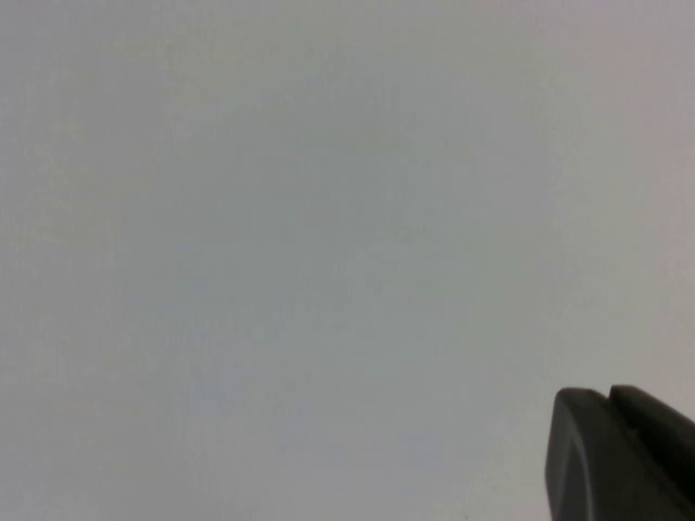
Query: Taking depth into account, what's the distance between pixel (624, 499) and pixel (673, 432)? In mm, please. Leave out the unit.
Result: 22
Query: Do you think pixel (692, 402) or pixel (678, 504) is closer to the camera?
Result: pixel (678, 504)
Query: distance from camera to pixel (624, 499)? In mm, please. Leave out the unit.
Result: 76
